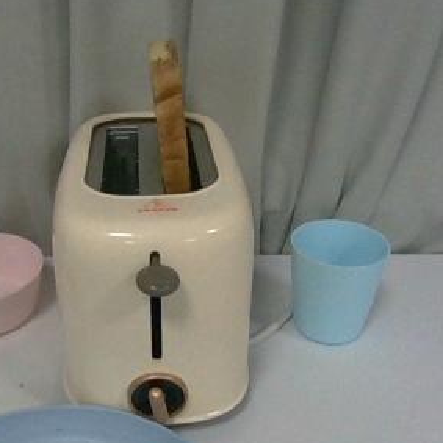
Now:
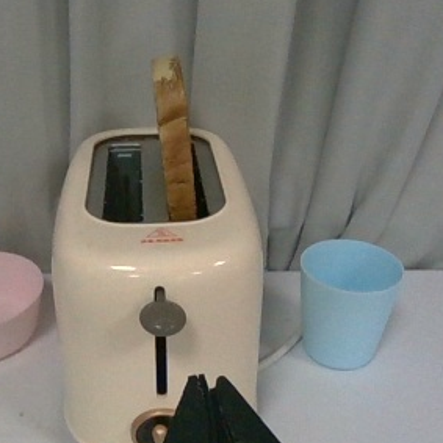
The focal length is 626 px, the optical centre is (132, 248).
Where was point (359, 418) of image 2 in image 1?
[347, 389]
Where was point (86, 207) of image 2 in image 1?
[85, 181]
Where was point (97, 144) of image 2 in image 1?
[96, 126]
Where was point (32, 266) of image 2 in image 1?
[32, 246]
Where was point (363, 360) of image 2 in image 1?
[352, 336]
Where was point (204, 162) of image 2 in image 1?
[198, 142]
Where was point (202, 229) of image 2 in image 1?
[196, 200]
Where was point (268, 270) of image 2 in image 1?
[260, 251]
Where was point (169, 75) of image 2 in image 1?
[165, 56]
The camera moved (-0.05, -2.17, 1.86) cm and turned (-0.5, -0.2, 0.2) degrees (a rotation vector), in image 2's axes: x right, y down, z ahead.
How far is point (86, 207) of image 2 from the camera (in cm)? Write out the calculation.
Same point in image 1: (85, 181)
Lens distortion: small
Corrected for the turn = (85, 181) rotated by (0.5, 0.2, -0.2) degrees = (87, 176)
Shift in y = 176 - 207 = -31 px
Pixels from centre = 176 - 248 = -72 px
Depth = (focal length * move down - pixels from centre * move ahead) / shift = (626 * (-2.17) - (-72) * 1.86) / (-31) = (-1358.42 - (-133.92)) / (-31) = -1224.5 / (-31) = 39.5 cm
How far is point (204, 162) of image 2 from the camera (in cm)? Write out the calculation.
Same point in image 1: (198, 142)
Lens distortion: small
Corrected for the turn = (198, 142) rotated by (0.5, 0.2, -0.2) degrees = (200, 136)
Shift in y = 136 - 162 = -26 px
Pixels from centre = 136 - 248 = -112 px
Depth = (focal length * move down - pixels from centre * move ahead) / shift = (626 * (-2.17) - (-112) * 1.86) / (-26) = (-1358.42 - (-208.32)) / (-26) = -1150.1 / (-26) = 44.2 cm
